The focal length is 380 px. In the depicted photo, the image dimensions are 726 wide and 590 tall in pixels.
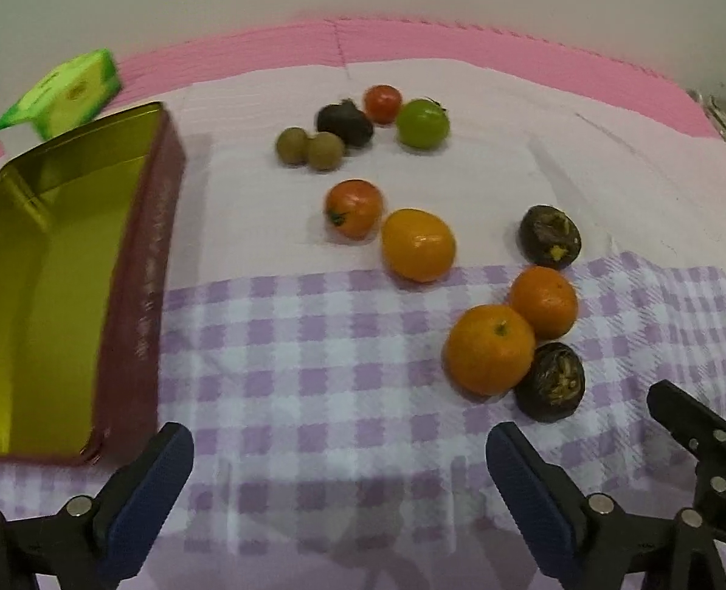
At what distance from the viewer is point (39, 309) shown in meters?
0.179

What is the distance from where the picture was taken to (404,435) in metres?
0.158

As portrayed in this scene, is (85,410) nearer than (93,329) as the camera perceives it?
Yes

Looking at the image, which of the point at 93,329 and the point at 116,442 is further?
the point at 93,329

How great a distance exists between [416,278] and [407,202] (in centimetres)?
6.4

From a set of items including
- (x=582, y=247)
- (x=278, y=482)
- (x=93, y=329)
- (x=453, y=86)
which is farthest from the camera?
(x=453, y=86)

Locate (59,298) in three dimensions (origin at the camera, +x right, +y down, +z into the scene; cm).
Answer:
(-19.6, -0.2, 18.4)

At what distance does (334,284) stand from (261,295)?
0.038 metres

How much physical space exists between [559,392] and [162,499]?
0.161m

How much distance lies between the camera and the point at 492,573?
126 mm

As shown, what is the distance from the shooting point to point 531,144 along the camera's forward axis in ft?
0.871

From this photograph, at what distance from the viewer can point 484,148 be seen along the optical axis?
0.259m

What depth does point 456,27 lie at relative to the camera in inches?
15.47

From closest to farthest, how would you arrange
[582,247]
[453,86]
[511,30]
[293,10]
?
[582,247], [453,86], [293,10], [511,30]

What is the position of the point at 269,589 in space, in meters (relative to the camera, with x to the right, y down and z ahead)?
(-0.038, 0.125, 0.119)

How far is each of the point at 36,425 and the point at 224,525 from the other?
130 mm

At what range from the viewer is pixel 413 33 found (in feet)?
1.216

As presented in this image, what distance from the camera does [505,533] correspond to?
136 mm

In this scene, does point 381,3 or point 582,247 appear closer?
point 582,247

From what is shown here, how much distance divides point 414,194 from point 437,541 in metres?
0.195

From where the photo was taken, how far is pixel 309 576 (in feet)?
0.406

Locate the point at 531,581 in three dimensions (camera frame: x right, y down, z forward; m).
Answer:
(0.082, 0.130, 0.123)

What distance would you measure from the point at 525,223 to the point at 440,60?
0.746ft
